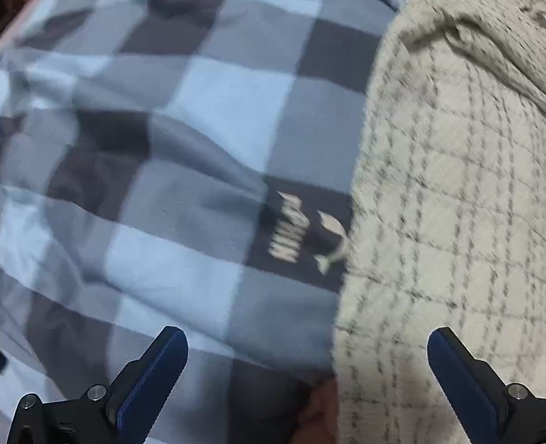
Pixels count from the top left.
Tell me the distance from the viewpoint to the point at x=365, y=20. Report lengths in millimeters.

204 millimeters from the camera.

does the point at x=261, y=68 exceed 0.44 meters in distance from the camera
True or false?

false

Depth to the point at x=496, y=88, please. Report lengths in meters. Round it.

Looks like 0.19 meters.

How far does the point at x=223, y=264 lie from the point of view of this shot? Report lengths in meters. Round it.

The point at x=223, y=264 sits about 0.15 meters away.

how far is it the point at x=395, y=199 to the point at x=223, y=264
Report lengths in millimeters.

Just about 109 millimeters.

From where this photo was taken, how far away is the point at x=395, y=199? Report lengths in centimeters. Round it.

Roughly 17 centimeters.

